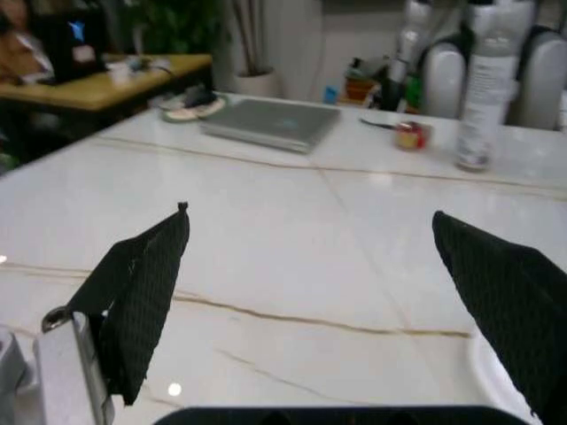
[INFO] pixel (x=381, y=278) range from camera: 13.3 in
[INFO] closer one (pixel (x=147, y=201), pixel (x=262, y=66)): Pixel (x=147, y=201)
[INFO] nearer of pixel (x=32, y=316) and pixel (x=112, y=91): Pixel (x=32, y=316)
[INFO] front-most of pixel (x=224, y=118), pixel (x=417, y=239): Pixel (x=417, y=239)
